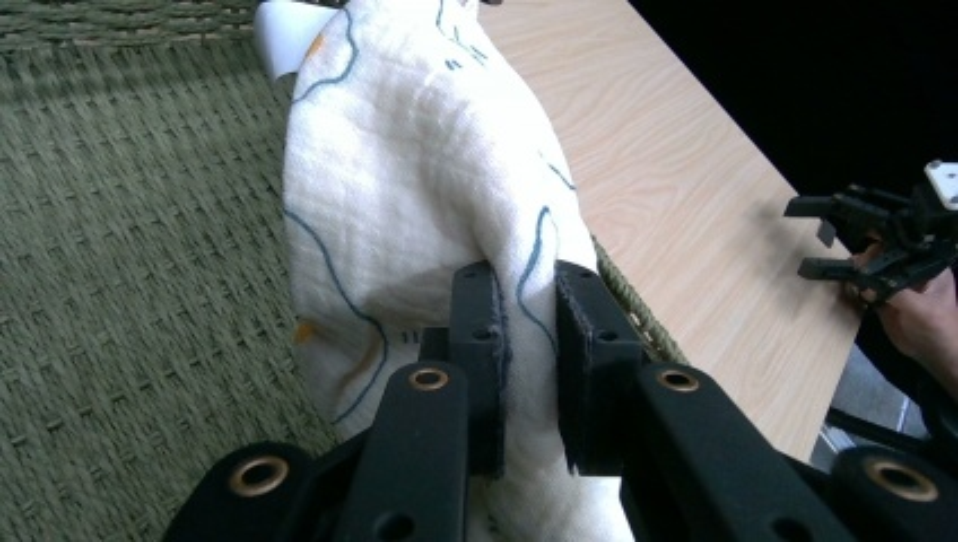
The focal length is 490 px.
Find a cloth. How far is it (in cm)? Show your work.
Position in the image: (430, 188)
Edge pixels: (295, 293), (596, 256)
Span in pixels = √((596 - 295)² + (293 - 256)²) = 303 px
Actual span ≈ 7.2 cm
Depth = focal length × actual span / span in pixels = 490 × 7.2 / 303 = 11.6 cm
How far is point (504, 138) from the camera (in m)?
0.100
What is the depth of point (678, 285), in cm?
41.4
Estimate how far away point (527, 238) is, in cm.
9.5
